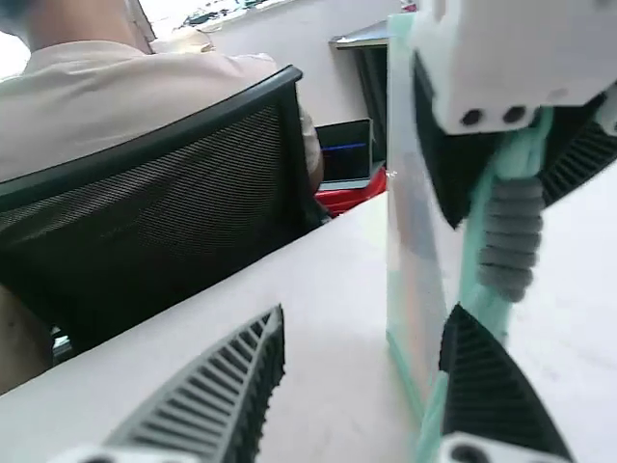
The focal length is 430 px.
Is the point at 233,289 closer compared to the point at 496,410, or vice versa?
the point at 496,410

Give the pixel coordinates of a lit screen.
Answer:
[344, 155]

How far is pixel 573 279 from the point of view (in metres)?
0.304

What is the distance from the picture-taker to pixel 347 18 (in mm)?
2339

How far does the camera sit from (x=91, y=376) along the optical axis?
42.2cm

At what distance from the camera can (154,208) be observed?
0.491 metres

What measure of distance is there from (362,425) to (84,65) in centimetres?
46.9

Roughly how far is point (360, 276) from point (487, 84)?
0.295 m

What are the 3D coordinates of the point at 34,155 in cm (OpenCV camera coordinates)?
(-29.1, -8.3, 46.5)

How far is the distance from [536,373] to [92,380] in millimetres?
379

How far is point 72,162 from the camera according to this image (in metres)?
0.437

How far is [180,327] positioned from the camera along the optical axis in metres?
0.434

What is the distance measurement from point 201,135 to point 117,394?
268 mm

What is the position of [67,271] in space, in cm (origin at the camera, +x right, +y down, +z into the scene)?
(-27.5, 4.3, 50.1)

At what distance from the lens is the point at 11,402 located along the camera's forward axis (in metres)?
0.437

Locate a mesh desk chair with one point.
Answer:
(165,222)

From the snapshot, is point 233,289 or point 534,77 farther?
point 233,289

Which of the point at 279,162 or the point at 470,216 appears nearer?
the point at 470,216

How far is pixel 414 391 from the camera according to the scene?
26.3 centimetres
